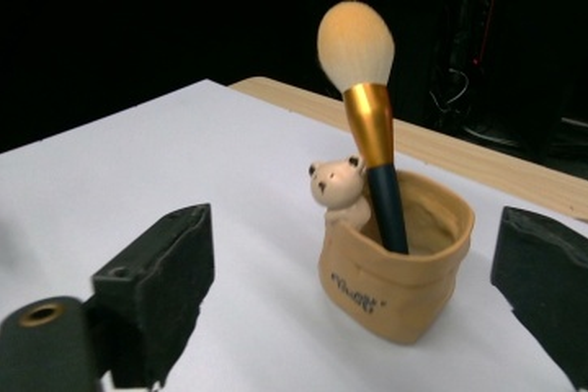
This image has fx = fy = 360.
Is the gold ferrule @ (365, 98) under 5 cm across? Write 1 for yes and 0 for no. 1
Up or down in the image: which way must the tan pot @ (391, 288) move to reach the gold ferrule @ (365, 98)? Up.
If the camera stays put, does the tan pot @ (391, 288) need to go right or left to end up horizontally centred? Left.
